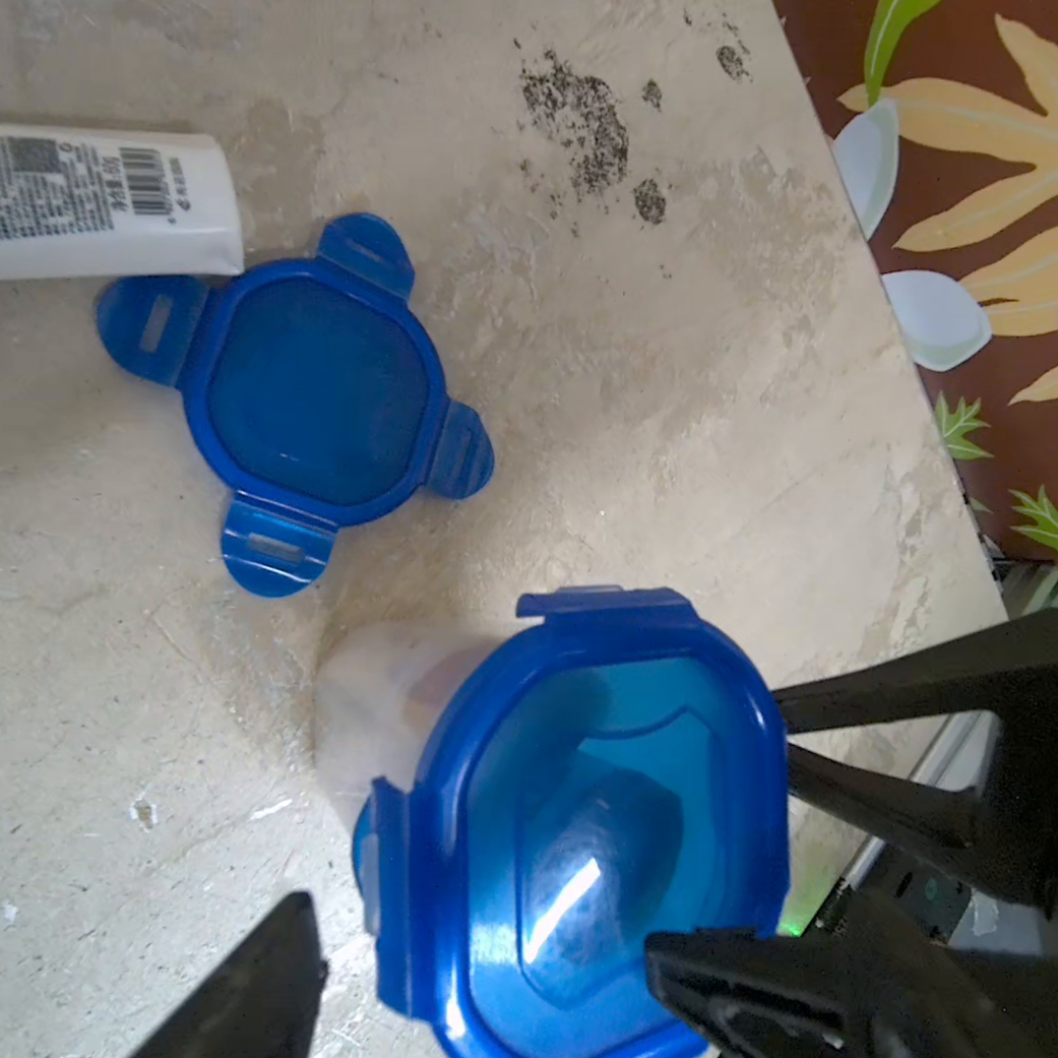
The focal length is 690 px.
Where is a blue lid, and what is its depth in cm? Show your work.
Position in the image: (300, 362)
Edges: (196, 441), (415, 321)
Span in pixels = √((415 - 196)² + (441 - 321)²) = 250 px
Physical span ≈ 8.3 cm
Distance = focal length · physical span / span in pixels = 690 · 8.3 / 250 = 22.9 cm
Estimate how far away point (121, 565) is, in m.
0.210
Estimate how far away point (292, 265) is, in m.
0.230
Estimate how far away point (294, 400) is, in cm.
23.0
